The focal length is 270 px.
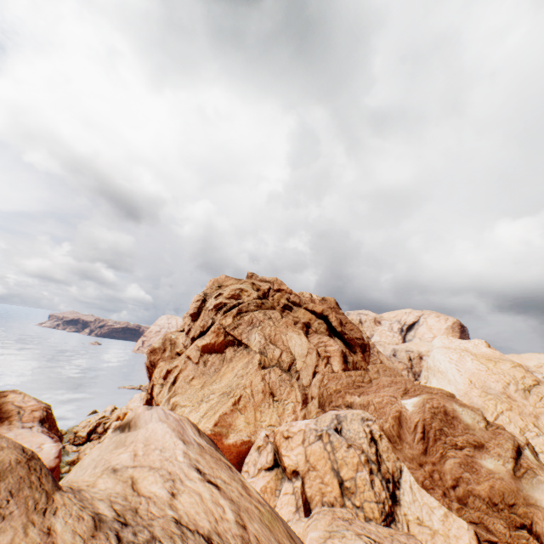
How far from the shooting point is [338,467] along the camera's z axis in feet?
73.2

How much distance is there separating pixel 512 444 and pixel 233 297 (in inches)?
1289

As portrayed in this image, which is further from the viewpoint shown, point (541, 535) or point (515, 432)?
point (515, 432)

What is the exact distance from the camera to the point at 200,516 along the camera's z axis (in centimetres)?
251

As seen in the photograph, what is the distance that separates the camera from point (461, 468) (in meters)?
21.4

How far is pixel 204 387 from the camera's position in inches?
1294

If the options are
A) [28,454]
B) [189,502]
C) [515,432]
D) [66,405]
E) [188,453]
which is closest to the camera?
[28,454]

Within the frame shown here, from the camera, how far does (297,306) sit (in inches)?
1799

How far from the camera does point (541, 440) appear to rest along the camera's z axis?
82.1ft

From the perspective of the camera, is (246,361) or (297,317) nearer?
(246,361)

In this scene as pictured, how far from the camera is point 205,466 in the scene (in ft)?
10.8

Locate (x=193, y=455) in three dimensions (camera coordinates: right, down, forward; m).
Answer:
(-0.99, 2.31, 3.42)

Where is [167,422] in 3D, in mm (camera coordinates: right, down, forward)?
(-1493, 2134, 3869)

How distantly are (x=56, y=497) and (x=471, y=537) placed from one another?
2914 centimetres

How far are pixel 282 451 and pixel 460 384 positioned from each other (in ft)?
73.3

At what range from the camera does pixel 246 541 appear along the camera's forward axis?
8.13 ft

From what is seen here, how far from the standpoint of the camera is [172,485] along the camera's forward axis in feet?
9.21

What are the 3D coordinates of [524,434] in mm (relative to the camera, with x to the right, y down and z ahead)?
(24215, 15587, 26047)

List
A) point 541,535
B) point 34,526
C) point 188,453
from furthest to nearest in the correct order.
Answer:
1. point 541,535
2. point 188,453
3. point 34,526

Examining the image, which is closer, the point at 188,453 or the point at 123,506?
the point at 123,506

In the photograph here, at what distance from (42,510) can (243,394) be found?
31.3 meters

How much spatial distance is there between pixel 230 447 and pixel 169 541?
99.7 feet

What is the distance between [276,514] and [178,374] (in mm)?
34762
